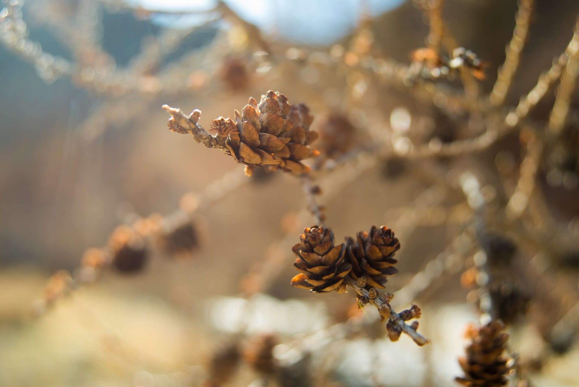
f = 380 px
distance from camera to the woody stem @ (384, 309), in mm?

96 millimetres

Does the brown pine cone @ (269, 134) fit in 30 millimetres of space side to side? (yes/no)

yes

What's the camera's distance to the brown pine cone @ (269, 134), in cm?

10 centimetres

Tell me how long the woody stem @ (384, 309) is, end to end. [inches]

1 inch

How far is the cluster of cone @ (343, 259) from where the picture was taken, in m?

0.11 metres

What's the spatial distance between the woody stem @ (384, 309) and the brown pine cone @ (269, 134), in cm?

5 centimetres

